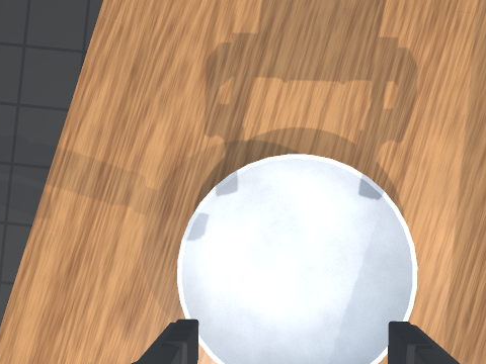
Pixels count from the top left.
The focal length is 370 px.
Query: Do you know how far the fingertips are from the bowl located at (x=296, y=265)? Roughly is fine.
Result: Approx. 5 inches.
